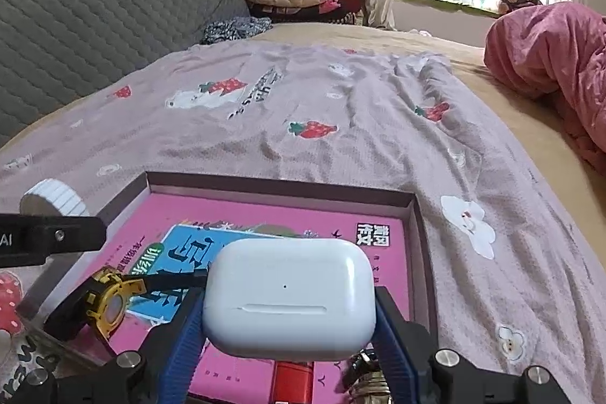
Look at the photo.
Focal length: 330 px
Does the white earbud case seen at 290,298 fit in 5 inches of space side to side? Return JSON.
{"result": true}
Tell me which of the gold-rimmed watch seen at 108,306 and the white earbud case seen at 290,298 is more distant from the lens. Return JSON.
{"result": "gold-rimmed watch"}
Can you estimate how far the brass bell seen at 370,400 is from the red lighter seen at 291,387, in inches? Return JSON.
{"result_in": 2.0}
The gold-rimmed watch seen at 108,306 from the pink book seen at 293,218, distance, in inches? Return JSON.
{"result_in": 7.5}
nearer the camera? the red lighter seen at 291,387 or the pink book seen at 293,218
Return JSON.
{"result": "red lighter"}
